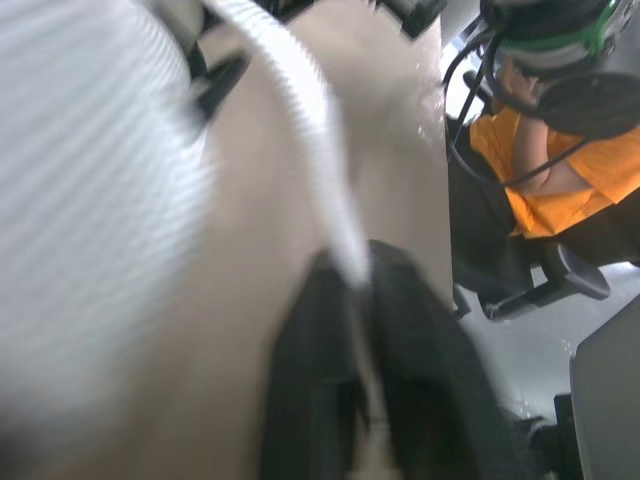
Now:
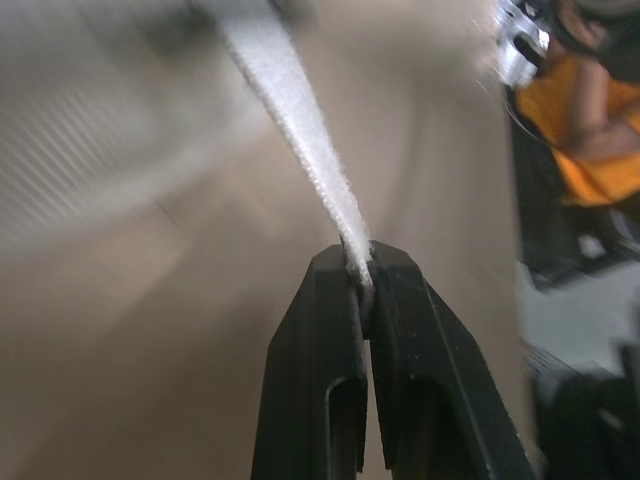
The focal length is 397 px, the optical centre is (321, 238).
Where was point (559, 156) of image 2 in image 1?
[506, 191]
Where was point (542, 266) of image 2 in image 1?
[493, 295]
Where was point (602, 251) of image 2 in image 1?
[545, 281]
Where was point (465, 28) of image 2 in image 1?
[413, 72]
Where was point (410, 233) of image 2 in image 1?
hidden
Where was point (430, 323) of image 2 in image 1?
on the gripper
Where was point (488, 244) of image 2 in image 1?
hidden
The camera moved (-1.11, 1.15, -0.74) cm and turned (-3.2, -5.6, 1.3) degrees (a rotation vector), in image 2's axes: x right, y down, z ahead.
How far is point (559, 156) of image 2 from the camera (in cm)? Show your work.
Match in image 1: (506, 191)
Lens distortion: small
With the camera's turn undone = (506, 191) rotated by (3.2, 5.6, -1.3) degrees = (556, 160)
Shift in y = 160 − 156 = 4 px, too small to triangulate
Depth ≈ 87.0 cm
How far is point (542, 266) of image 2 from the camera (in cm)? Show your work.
Match in image 1: (493, 295)
Lens distortion: small
With the camera's turn undone = (493, 295) rotated by (3.2, 5.6, -1.3) degrees = (541, 270)
Shift in y = 270 − 266 = 4 px, too small to triangulate
Depth ≈ 89.6 cm
